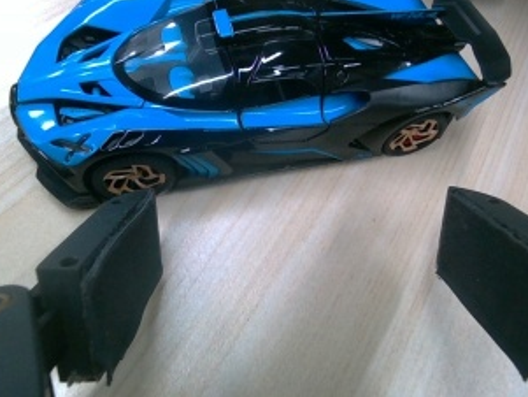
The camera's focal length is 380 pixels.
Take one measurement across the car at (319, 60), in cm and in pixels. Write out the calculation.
Actual span ~ 15.3 cm
Endpoints: (11, 112), (495, 32)
Span in pixels = sqrt((495 - 11)**2 + (112 - 32)**2) = 491 px
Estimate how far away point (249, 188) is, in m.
0.123
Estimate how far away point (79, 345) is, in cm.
6.5
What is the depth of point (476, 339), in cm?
10.7
